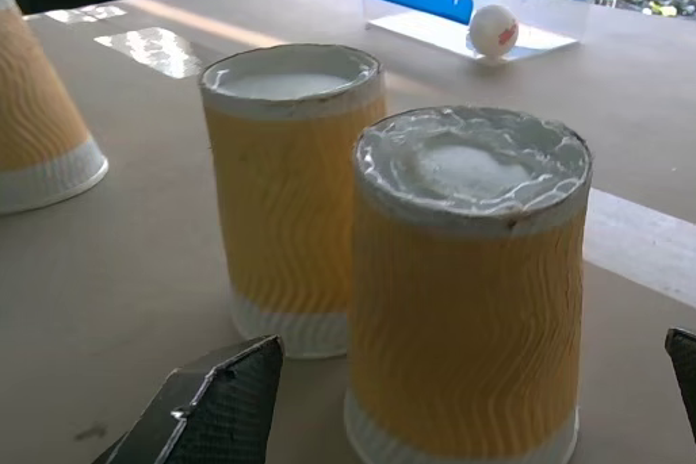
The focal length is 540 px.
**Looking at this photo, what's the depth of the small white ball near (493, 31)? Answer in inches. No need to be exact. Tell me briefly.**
Around 16 in.

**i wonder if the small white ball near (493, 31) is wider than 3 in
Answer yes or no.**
no

